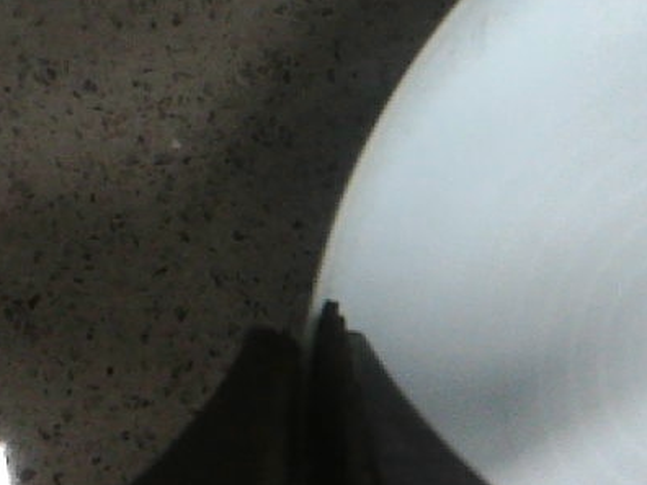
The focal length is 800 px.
Input: Is the camera more than 300 millimetres away from pixel (371, 315)?
Output: No.
Input: How much extra distance from the camera does pixel (561, 255) have compared with pixel (304, 412)? Measure in millimeters.
Output: About 52 millimetres.
Input: What distance is pixel (522, 229) from the camera at? Measure in millimeters.
Output: About 160 millimetres.
